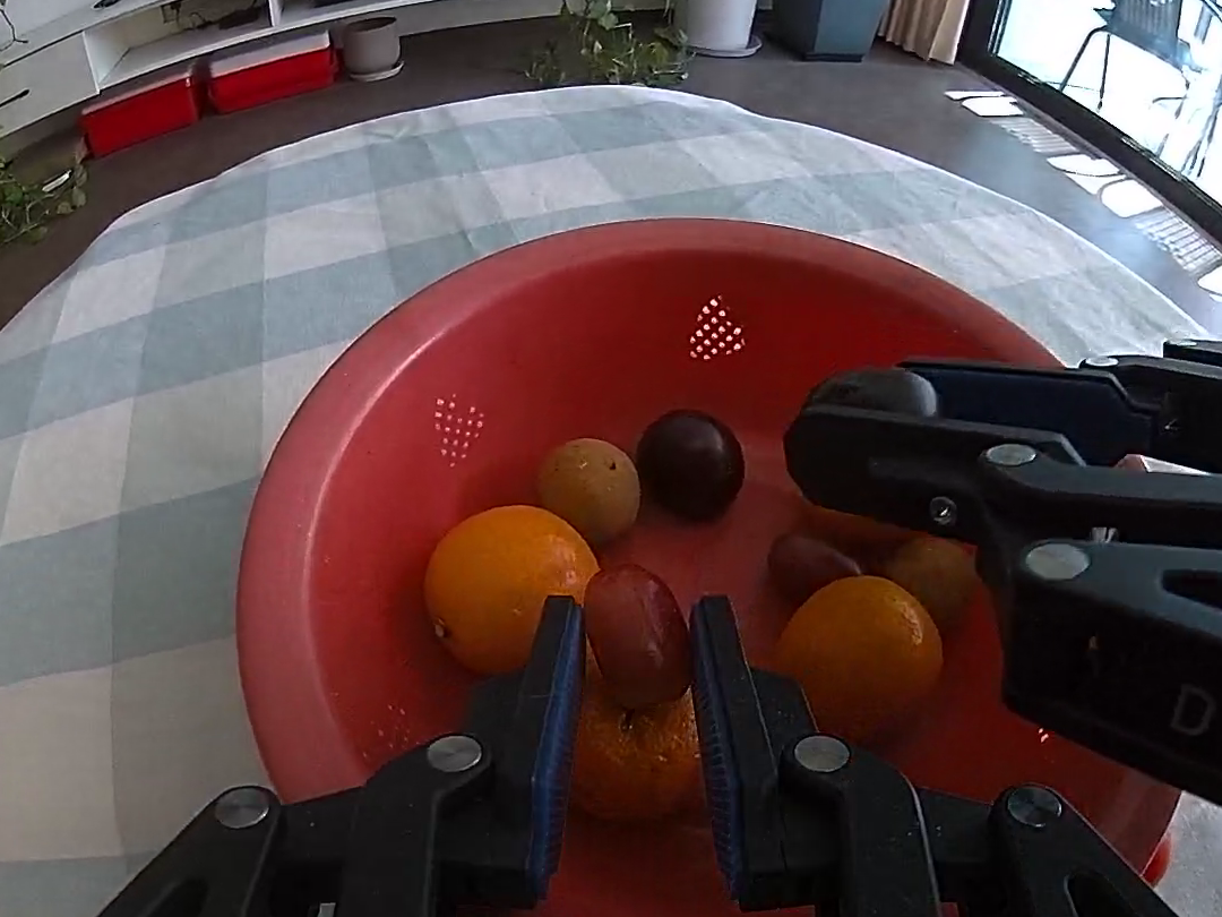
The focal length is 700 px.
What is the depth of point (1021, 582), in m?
0.071
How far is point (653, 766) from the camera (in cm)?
12.5
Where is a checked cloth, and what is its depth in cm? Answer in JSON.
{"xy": [126, 352], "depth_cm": 23.6}
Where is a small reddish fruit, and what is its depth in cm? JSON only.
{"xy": [637, 635], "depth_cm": 11.6}
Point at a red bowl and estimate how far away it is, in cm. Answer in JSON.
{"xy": [884, 307], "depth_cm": 19.3}
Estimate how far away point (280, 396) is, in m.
0.226
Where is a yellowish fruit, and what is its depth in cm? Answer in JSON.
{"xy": [590, 490], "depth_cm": 17.7}
